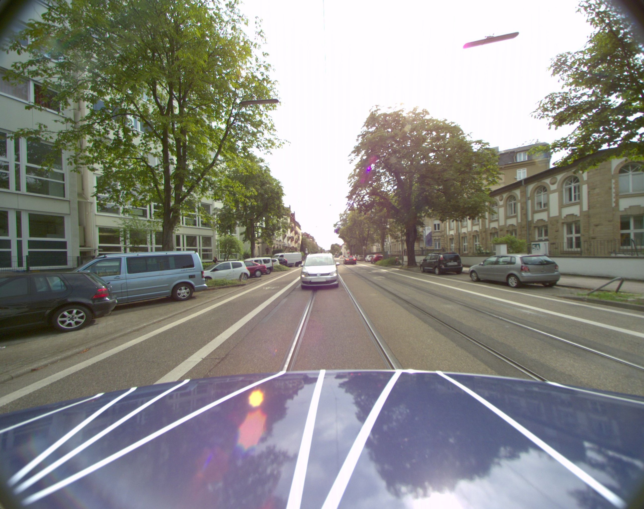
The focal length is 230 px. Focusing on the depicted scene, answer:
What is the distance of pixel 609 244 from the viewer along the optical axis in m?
15.3

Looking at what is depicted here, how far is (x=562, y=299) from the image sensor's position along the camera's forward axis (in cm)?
772

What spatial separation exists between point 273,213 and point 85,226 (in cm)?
1421

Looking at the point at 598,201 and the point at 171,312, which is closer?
the point at 171,312

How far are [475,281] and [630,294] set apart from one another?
4.94 meters

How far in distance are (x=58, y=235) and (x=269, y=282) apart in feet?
41.2

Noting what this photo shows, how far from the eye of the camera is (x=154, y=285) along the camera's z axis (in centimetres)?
817

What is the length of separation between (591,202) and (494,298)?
15999 mm

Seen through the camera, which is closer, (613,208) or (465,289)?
(465,289)

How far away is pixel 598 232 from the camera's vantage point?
51.3 feet

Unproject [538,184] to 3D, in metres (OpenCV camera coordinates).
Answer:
(19.00, -6.43, 19.99)

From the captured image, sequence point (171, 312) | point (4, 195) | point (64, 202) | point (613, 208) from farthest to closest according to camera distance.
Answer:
point (613, 208) > point (64, 202) > point (4, 195) > point (171, 312)

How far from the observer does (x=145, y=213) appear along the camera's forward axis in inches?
894

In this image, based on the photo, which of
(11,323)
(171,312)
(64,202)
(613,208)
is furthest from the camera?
(613,208)

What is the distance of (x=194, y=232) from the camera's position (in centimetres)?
2438

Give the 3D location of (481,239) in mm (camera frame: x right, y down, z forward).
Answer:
(19363, -2146, 27603)

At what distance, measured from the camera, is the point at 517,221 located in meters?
22.4

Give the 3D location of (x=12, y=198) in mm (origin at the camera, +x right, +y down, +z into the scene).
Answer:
(-14780, -2779, 10754)

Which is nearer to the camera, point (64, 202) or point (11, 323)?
point (11, 323)

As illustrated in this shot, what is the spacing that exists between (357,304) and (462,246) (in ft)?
99.6

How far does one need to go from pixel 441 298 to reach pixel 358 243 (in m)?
53.6

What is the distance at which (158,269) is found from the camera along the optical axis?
822 cm

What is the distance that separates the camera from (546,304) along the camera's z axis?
7.12 metres
